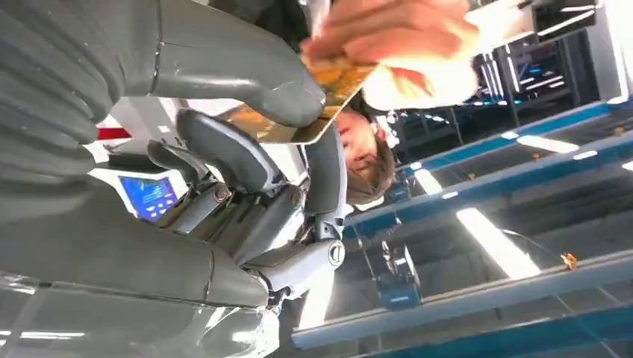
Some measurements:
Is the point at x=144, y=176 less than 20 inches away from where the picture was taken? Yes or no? no
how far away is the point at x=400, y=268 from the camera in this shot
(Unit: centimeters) ~205.4 centimeters
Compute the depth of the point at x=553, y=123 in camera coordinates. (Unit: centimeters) ~490.1 centimeters
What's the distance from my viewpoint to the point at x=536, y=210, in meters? ~3.241 meters
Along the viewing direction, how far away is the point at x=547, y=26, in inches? ~94.3 inches
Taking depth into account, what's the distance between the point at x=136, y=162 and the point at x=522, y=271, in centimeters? ~232.7 centimeters
